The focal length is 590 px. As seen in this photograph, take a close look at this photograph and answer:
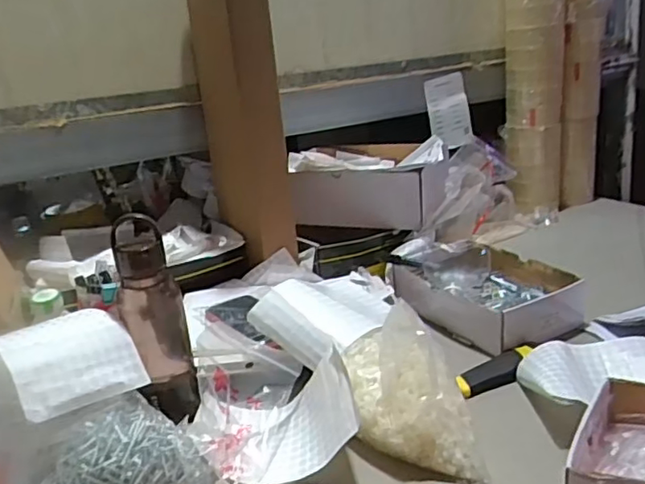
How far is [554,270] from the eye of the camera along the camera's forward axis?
2.794 feet

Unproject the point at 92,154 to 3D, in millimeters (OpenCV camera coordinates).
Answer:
(-364, -138, 936)

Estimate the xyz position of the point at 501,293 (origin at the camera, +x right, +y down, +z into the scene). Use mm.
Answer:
(264, 75, 872)

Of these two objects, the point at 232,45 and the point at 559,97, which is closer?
the point at 232,45

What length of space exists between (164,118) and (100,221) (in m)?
0.308

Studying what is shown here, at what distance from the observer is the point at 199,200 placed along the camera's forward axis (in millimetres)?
1173

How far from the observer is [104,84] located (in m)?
0.928

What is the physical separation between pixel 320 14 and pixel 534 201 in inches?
24.92

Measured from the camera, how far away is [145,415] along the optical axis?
568 millimetres

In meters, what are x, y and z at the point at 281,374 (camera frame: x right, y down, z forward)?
(-0.047, 0.149, 0.665)

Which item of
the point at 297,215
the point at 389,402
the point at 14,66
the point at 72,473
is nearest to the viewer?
the point at 72,473

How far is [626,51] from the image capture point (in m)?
1.439

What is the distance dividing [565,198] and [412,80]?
0.465 metres

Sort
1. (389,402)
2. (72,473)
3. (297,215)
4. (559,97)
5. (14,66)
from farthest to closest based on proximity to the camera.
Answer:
(559,97) > (297,215) > (14,66) > (389,402) > (72,473)

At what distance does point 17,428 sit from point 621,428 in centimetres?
55.9

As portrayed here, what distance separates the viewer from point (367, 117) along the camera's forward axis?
1146 millimetres

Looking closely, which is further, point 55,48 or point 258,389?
point 55,48

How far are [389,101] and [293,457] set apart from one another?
770 mm

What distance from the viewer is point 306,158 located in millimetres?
1004

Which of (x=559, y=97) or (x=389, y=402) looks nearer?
(x=389, y=402)

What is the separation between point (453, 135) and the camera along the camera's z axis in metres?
1.236

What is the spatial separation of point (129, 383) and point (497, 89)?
40.02 inches

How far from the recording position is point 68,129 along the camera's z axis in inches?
35.47
